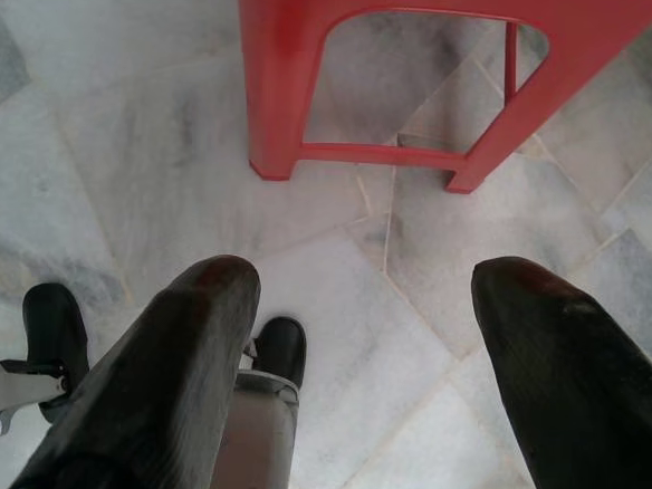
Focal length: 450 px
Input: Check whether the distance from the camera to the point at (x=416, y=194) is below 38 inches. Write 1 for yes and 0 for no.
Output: 1
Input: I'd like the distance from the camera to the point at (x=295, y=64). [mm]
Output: It's about 331 millimeters away.
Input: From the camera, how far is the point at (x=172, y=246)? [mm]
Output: It's 641 millimeters away.
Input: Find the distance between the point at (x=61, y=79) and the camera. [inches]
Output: Estimated at 25.6 inches.
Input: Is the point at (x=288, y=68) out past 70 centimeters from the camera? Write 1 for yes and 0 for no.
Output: 0
